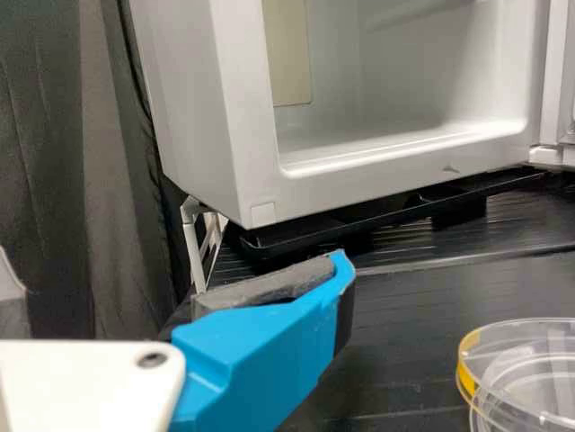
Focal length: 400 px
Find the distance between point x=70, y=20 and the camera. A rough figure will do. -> Its depth is about 31 inches.
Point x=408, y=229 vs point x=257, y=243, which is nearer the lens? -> That would be point x=257, y=243.
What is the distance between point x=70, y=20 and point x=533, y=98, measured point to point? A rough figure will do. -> Estimated: 32 inches.
